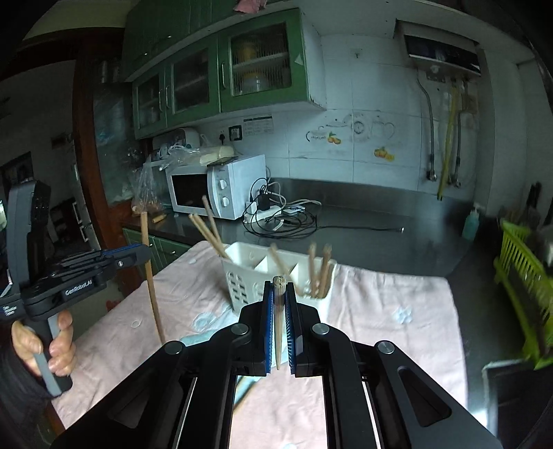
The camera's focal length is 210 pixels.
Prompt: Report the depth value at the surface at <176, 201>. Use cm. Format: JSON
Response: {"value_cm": 103.0}

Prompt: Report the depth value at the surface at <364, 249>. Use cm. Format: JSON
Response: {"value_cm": 64.7}

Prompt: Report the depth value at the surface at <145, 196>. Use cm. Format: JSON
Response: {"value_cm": 108.5}

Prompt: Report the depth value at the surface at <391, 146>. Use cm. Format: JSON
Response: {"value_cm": 81.1}

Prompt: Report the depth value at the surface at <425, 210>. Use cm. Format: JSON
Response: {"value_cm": 83.7}

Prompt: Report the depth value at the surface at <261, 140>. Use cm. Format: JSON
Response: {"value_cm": 106.1}

